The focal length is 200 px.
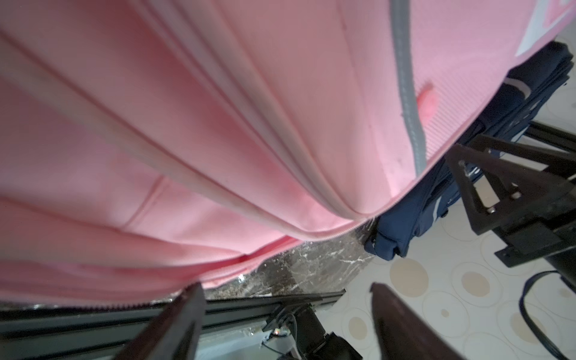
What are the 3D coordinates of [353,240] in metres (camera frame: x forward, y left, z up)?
(0.403, -0.134, -0.114)

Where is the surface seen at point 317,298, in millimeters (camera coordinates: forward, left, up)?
(509, -78, -281)

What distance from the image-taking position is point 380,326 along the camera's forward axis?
9.1 centimetres

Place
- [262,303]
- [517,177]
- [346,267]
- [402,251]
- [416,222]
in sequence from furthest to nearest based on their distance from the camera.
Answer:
1. [346,267]
2. [402,251]
3. [416,222]
4. [262,303]
5. [517,177]

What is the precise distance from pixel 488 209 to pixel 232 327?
332 millimetres

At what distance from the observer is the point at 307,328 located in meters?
0.41

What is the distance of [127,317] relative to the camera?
0.565 ft

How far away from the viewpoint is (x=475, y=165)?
16.4cm

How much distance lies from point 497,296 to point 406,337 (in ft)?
2.36

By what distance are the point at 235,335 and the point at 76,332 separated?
0.23 meters

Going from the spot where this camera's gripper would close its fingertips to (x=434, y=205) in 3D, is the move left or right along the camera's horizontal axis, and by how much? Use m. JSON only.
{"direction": "right", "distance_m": 0.301}

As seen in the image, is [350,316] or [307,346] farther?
[350,316]

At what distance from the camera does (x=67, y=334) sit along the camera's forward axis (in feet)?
0.48

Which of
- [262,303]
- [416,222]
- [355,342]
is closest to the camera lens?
[262,303]

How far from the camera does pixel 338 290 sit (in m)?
0.62

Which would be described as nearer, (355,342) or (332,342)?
(332,342)

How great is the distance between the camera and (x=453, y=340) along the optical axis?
53.3 centimetres

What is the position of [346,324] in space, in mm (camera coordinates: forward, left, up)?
(663, -197, -447)

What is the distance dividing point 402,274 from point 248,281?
58.7 centimetres

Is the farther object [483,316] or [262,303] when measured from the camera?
[483,316]

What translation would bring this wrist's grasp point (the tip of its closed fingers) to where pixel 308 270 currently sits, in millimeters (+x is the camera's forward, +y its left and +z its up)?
(259, -38, -100)

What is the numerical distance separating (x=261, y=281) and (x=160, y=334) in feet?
0.73

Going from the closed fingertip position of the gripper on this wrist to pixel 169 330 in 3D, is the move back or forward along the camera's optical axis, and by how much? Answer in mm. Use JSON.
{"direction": "back", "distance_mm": 24}

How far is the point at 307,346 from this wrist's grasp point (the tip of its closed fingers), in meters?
0.40

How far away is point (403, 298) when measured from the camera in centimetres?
61.6

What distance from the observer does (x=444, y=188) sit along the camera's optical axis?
364mm

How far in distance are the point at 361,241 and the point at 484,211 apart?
0.30 metres
